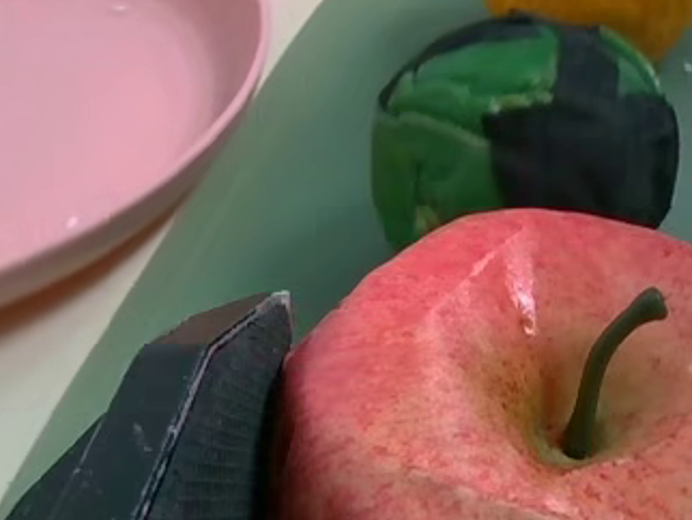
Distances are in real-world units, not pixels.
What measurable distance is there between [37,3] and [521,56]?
0.189m

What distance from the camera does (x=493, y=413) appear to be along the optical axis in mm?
81

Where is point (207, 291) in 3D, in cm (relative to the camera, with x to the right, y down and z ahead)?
(-2.9, 0.7, 18.8)

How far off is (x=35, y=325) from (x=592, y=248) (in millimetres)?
127

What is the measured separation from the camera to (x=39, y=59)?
25.6 centimetres

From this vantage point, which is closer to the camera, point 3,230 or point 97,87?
point 3,230

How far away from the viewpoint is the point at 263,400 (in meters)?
0.089

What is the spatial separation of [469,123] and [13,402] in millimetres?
103

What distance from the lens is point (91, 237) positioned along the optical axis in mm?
186

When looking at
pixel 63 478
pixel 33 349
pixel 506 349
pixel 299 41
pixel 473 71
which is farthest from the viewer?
pixel 299 41

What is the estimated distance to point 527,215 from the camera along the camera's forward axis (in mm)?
110

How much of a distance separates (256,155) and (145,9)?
81mm

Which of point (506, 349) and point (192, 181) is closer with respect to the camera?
point (506, 349)

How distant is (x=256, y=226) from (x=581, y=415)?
123 mm

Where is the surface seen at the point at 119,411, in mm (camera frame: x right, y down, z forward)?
(-18, 12, 73)

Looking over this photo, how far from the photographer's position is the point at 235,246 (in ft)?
0.646

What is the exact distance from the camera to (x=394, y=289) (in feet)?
0.314

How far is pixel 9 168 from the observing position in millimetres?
221

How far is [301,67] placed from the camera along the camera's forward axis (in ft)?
0.814

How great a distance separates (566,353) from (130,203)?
12.1cm

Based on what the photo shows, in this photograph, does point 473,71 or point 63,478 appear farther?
point 473,71

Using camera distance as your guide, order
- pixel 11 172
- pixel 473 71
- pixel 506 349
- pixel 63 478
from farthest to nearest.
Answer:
pixel 11 172
pixel 473 71
pixel 506 349
pixel 63 478

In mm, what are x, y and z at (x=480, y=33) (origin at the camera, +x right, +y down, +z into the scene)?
(24, -41, 152)
